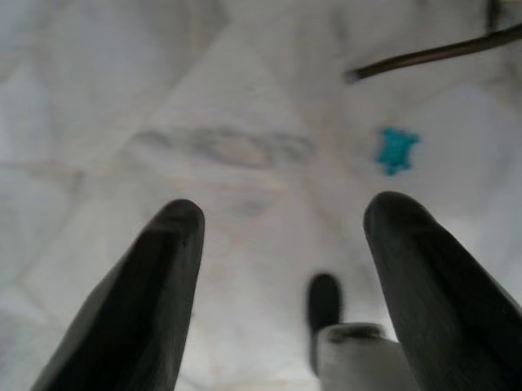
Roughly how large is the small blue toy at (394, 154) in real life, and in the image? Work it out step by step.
Actual size ≈ 9.5 cm
Edges: (388, 175), (401, 130)
Size in pixels = √((401 - 388)² + (175 - 130)²) = 47 px
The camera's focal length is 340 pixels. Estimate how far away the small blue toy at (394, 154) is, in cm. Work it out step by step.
Distance from the camera = focal length · actual size / size in pixels = 340 · 9.5 / 47 = 68.7 cm
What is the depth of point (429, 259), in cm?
6.8
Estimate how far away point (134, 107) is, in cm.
79.1
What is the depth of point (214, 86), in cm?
76.0
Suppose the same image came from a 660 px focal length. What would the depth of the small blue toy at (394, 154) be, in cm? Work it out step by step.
Distance from the camera = focal length · actual size / size in pixels = 660 · 9.5 / 47 = 133.4 cm
